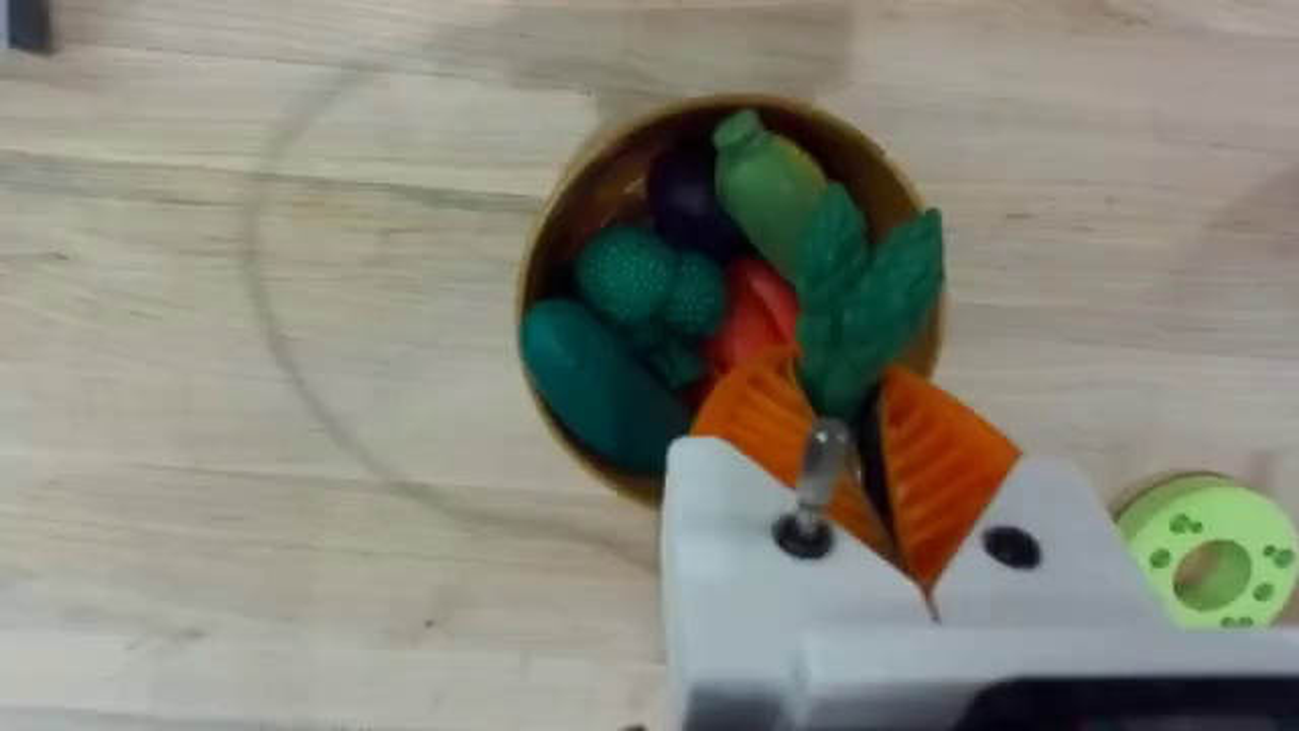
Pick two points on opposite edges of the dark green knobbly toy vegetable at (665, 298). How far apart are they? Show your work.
Actual size ≈ 5.1 cm
Opposite edges: (601, 233), (702, 336)
Size in pixels = √((702 - 601)² + (336 - 233)²) = 144 px
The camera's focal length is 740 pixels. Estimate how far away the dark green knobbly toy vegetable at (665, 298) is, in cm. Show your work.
Distance from the camera = focal length · actual size / size in pixels = 740 · 5.1 / 144 = 26.2 cm
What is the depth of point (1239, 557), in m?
0.363
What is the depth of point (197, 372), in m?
0.339
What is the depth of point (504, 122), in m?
0.325
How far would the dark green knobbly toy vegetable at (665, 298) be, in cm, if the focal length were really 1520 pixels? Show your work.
Distance from the camera = focal length · actual size / size in pixels = 1520 · 5.1 / 144 = 53.8 cm
